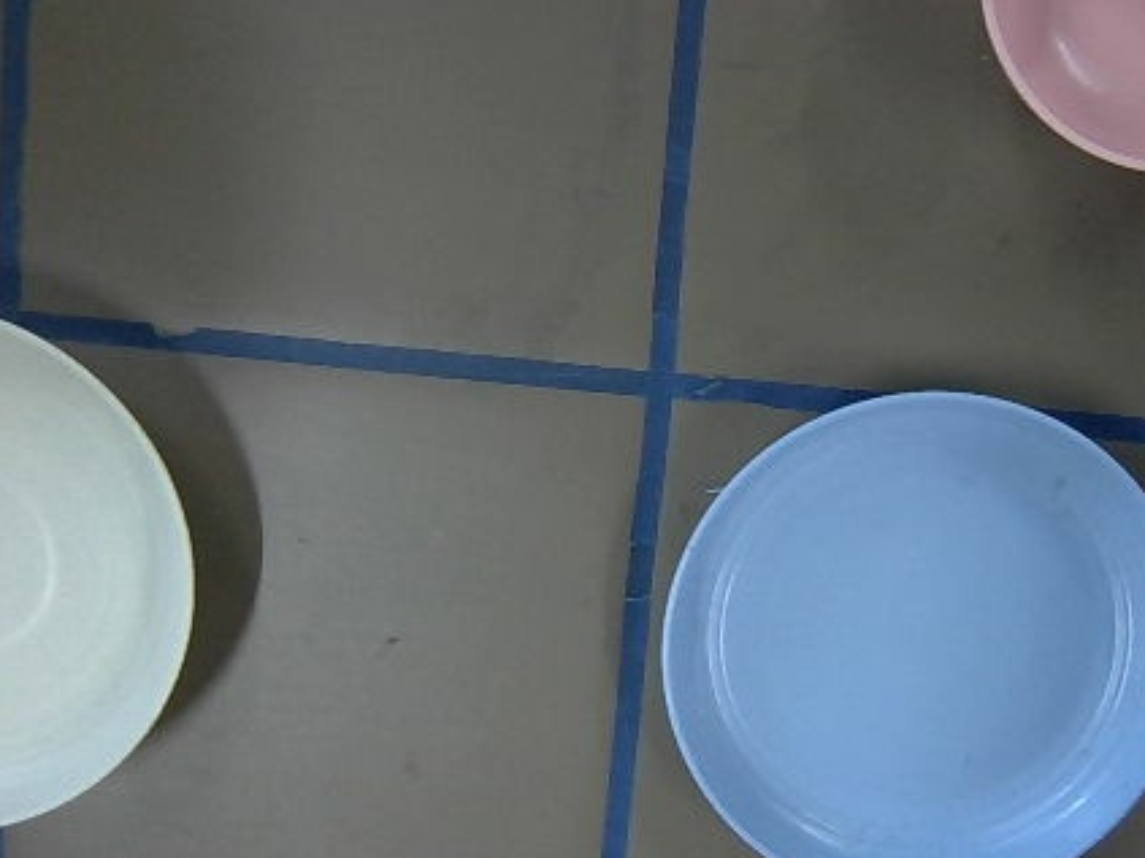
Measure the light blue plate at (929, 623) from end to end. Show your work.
Actual size ≈ 20.1 cm
Edges: (741, 835), (1114, 462)
Size in pixels = sqrt((1114 - 741)^2 + (835 - 462)^2) = 528 px
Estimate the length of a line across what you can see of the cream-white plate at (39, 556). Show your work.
Actual size ≈ 17.9 cm
Edges: (39, 339), (39, 813)
Size in pixels = 813 - 339 = 474 px
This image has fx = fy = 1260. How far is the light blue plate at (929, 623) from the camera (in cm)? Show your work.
Depth = focal length * actual size / size in pixels = 1260 * 20.1 / 528 = 48.0 cm
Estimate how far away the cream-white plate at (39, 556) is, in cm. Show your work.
Depth = focal length * actual size / size in pixels = 1260 * 17.9 / 474 = 47.6 cm
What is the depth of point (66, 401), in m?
0.457
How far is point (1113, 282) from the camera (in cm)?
48.0
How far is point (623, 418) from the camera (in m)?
0.483
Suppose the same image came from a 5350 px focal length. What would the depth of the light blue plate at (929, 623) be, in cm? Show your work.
Depth = focal length * actual size / size in pixels = 5350 * 20.1 / 528 = 203.7 cm
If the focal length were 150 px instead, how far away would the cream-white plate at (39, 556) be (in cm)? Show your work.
Depth = focal length * actual size / size in pixels = 150 * 17.9 / 474 = 5.7 cm
